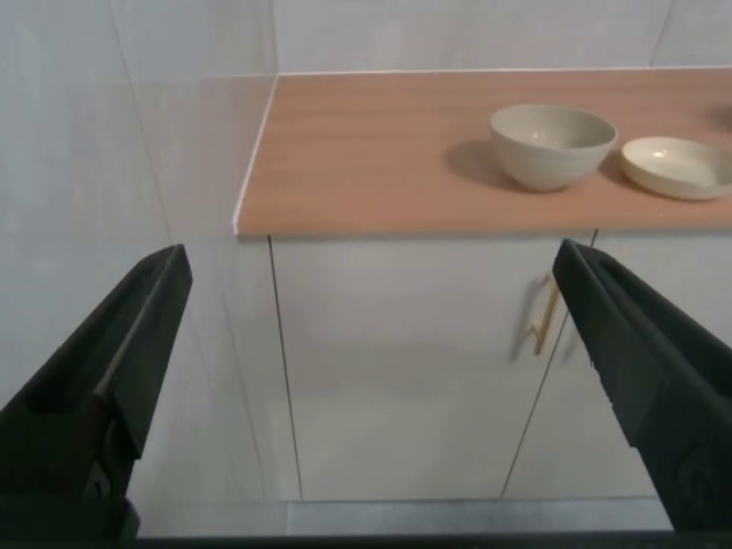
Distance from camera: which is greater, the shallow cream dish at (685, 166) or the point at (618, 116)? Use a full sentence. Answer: Comparing the point at (618, 116) and the shallow cream dish at (685, 166), the more distant object is the point at (618, 116).
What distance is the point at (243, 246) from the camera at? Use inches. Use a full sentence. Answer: From the viewpoint of this photo, the point at (243, 246) is 22.4 inches away.
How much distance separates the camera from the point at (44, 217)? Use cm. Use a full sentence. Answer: The estimated depth of the point at (44, 217) from the camera is 20.3 centimetres.
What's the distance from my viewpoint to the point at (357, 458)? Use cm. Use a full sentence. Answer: The camera is separated from the point at (357, 458) by 88.5 centimetres.
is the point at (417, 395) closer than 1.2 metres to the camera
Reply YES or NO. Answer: YES
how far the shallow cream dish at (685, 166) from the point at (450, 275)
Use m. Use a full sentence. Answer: The shallow cream dish at (685, 166) and the point at (450, 275) sit about 0.354 metres from each other.
